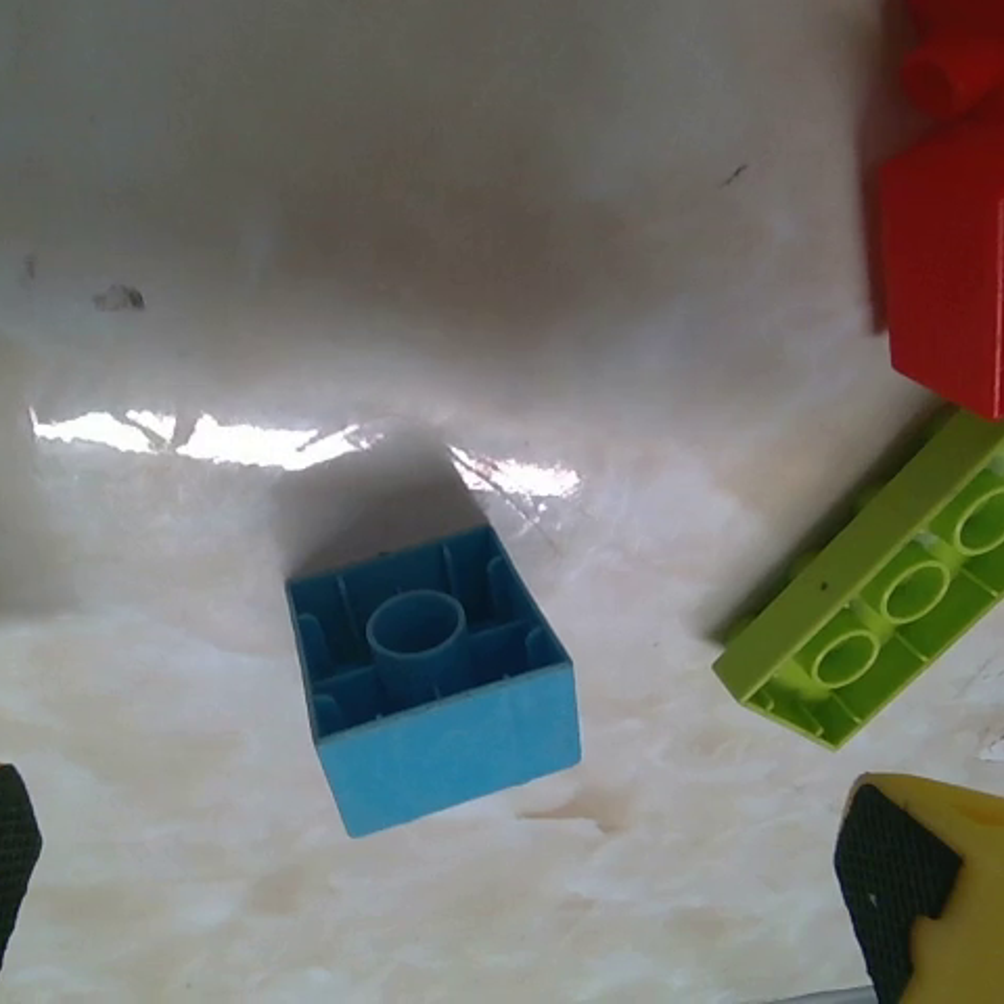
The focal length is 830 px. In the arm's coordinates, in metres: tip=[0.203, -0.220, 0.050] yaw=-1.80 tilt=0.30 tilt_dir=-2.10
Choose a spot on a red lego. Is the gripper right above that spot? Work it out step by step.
Red lego: pixel (994, 208)
Where the gripper would land: (415, 761)
Offset right in the picture: about 0.069 m
Offset up in the picture: about 0.060 m
Picture right, in the arm's axes = (cos(yaw), sin(yaw)) = (cos(-1.80), sin(-1.80)) = (-0.227, -0.974)
Picture up, in the arm's axes = (-sin(yaw), cos(yaw)) = (0.974, -0.227)
Move = offset right * picture right + offset up * picture up = 0.069 * (-0.227, -0.974) + 0.060 * (0.974, -0.227) = (0.043, -0.081) m
New position = tip + move = (0.203, -0.220) + (0.043, -0.081) = (0.246, -0.301) m
Distance to move = sqrt(0.043^2 + (-0.081)^2) = 0.092 m
Lined up (within 0.02 m)? 0.092 >= 0.02, so no
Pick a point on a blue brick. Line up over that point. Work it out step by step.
Blue brick: pixel (436, 670)
Where the gripper would land: (415, 761)
Offset right in the picture: about 0.005 m
Offset up in the picture: about 0.008 m
Picture right, in the arm's axes = (cos(yaw), sin(yaw)) = (cos(-1.80), sin(-1.80)) = (-0.227, -0.974)
Picture up, in the arm's axes = (-sin(yaw), cos(yaw)) = (0.974, -0.227)
Move = offset right * picture right + offset up * picture up = 0.005 * (-0.227, -0.974) + 0.008 * (0.974, -0.227) = (0.007, -0.007) m
New position = tip + move = (0.203, -0.220) + (0.007, -0.007) = (0.210, -0.227) m
Distance to move = sqrt(0.007^2 + (-0.007)^2) = 0.010 m
Lined up already (within 0.02 m)? 0.010 < 0.02, so yes
